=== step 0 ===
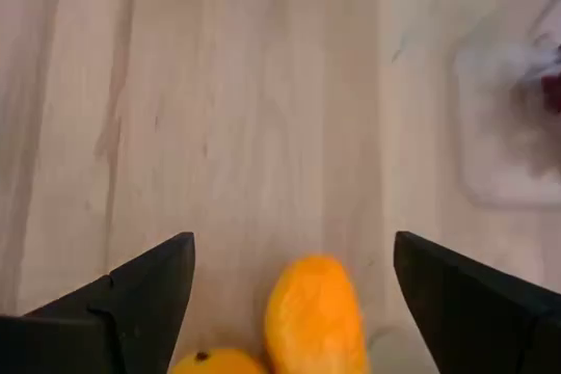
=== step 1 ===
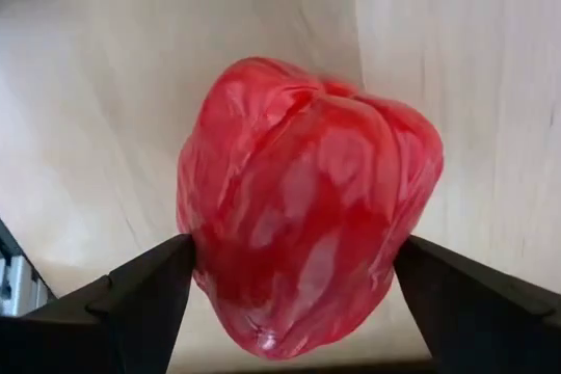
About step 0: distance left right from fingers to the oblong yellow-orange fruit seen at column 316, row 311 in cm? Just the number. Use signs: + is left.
-1.9

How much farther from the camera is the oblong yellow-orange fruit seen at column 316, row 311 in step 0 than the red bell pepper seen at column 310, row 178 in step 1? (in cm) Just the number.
10.3

